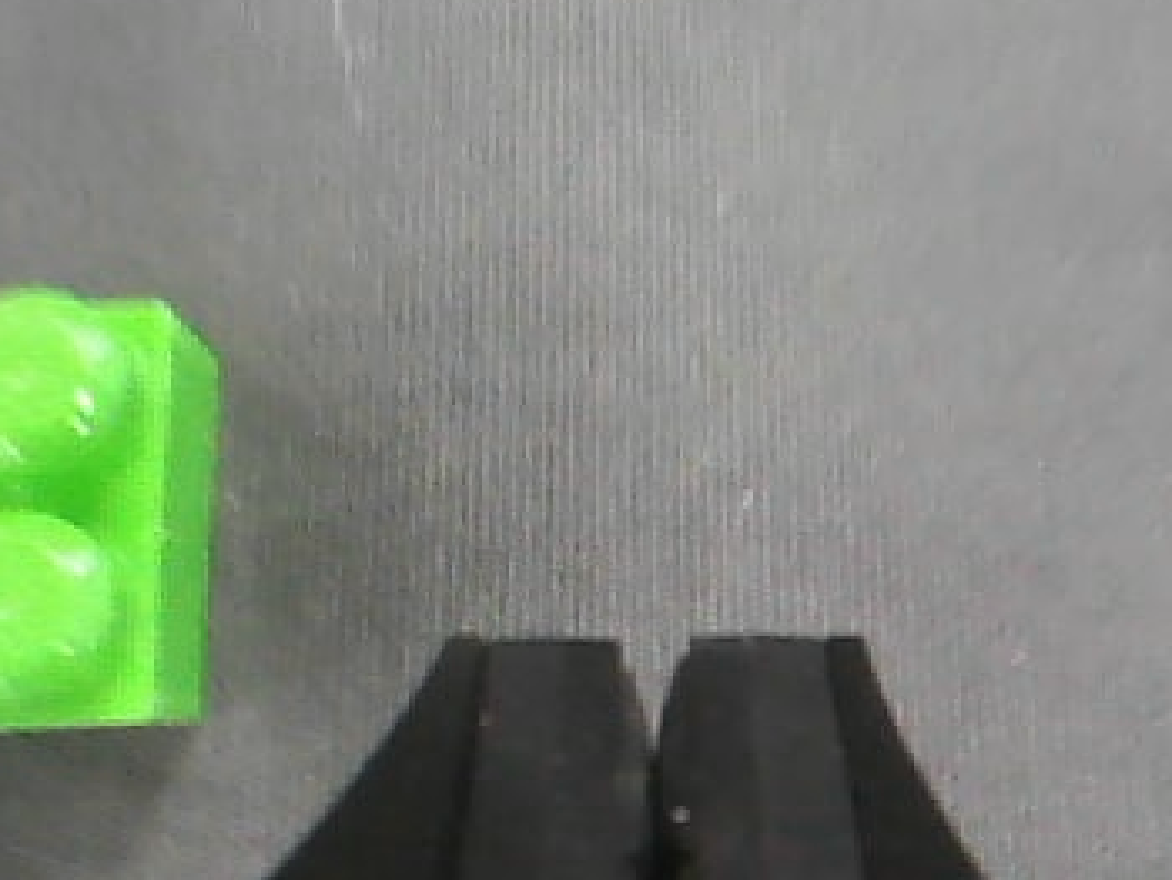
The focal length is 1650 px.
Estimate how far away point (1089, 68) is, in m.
0.30
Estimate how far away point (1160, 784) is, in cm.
26.8
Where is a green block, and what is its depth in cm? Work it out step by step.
Position in the image: (55, 610)
Opposite edges: (51, 727), (74, 299)
Size in the image = √((74 - 51)² + (727 - 299)²) = 429 px
Actual size ≈ 6.1 cm
Depth = focal length × actual size / size in the image = 1650 × 6.1 / 429 = 23.5 cm
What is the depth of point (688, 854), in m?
0.09
